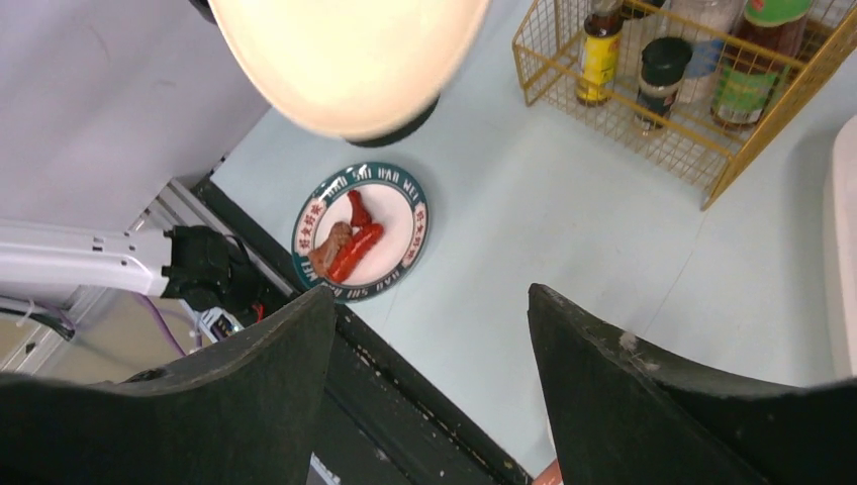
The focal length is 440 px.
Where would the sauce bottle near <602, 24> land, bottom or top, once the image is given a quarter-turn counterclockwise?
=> top
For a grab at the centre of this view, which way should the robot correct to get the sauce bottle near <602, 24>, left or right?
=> right
